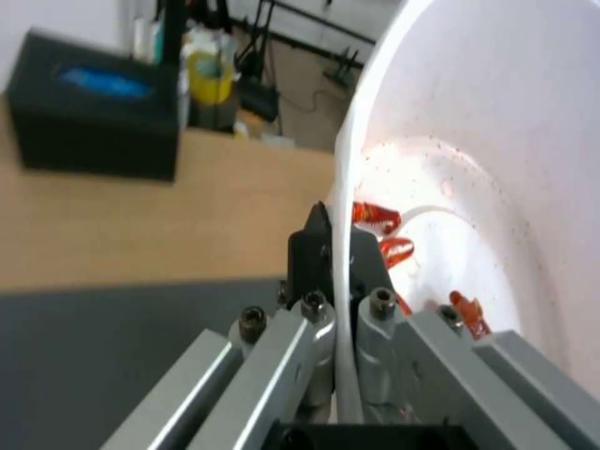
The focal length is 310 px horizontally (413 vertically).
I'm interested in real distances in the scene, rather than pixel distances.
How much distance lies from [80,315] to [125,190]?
0.544ft

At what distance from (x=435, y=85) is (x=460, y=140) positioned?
4.2 cm

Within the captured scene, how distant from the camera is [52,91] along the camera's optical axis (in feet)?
1.292

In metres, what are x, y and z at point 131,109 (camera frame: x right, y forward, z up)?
(-0.243, 0.435, 0.126)

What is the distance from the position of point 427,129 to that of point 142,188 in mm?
438

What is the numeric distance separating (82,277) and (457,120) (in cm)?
43.6

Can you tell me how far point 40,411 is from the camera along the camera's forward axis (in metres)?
0.303

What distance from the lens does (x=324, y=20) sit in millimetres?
2673

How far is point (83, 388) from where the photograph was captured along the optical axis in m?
0.326

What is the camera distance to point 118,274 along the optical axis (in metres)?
0.403

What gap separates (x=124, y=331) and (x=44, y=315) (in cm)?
8.5

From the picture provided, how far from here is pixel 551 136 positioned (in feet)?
0.639

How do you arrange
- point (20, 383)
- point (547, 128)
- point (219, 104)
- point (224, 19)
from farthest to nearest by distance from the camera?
point (224, 19)
point (219, 104)
point (20, 383)
point (547, 128)

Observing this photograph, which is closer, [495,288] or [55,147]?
[495,288]

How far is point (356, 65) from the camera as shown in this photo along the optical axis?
304.0 cm

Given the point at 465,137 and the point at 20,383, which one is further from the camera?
the point at 20,383

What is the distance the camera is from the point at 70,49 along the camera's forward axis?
1.454ft

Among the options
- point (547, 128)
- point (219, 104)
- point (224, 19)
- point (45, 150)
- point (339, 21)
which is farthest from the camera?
point (339, 21)

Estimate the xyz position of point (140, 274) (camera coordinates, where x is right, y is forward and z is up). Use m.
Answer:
(-0.218, 0.415, -0.050)

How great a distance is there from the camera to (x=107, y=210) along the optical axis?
441 mm

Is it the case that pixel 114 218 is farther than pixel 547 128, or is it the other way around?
pixel 114 218

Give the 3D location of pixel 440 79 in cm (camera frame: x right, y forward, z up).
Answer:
(8.8, 18.8, 6.8)

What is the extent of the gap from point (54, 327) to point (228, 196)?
0.286m
